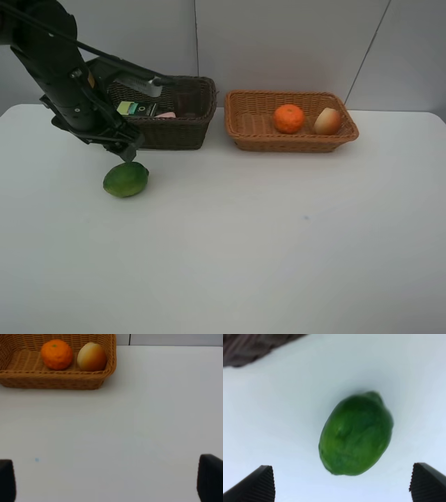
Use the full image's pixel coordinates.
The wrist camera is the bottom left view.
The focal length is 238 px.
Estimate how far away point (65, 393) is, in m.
0.552
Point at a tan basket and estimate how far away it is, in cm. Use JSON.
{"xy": [47, 376], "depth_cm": 49.4}
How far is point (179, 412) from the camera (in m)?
0.509
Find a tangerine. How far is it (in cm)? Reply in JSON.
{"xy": [56, 354], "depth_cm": 55.6}
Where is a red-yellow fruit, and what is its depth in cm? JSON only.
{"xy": [92, 357], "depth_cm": 52.5}
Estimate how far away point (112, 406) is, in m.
0.521
